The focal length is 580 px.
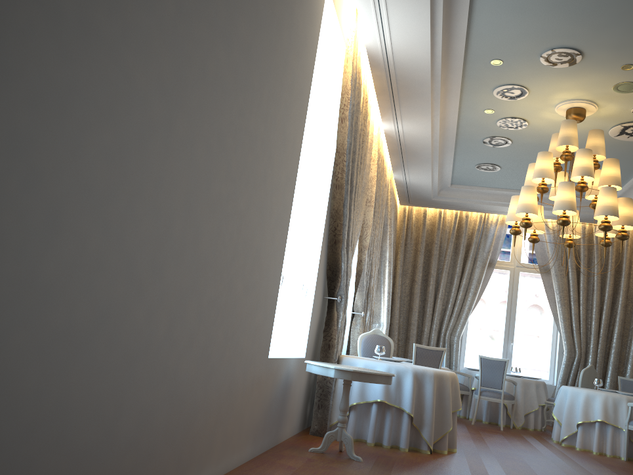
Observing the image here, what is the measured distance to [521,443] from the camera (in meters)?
7.87

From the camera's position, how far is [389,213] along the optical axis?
10764mm

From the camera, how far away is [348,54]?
6191mm

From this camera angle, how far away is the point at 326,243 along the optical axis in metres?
6.37

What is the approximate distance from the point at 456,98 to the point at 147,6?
5.81 metres

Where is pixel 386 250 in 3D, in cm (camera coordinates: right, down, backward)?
(129, 24, -1080)

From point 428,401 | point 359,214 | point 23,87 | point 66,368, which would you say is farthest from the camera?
point 359,214

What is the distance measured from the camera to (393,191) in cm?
1107

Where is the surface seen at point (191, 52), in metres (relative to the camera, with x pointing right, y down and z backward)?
(-0.59, -0.87, -2.75)

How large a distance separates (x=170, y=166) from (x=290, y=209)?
2.14 metres

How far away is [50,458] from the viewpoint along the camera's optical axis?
203 centimetres

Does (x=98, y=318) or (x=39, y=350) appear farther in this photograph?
(x=98, y=318)

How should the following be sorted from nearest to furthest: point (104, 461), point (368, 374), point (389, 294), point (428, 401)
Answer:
point (104, 461) < point (368, 374) < point (428, 401) < point (389, 294)

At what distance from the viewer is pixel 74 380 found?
83.6 inches

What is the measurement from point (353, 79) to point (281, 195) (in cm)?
240

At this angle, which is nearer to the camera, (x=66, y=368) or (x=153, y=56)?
(x=66, y=368)

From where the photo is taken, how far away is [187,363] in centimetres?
309

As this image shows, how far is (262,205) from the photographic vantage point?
4.03 metres

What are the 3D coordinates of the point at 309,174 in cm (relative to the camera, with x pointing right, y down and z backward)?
(-7, -68, -629)

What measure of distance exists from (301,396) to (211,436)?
2469mm

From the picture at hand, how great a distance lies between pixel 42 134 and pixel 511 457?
6.19 m

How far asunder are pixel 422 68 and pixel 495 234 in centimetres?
643

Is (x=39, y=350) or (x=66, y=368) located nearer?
(x=39, y=350)
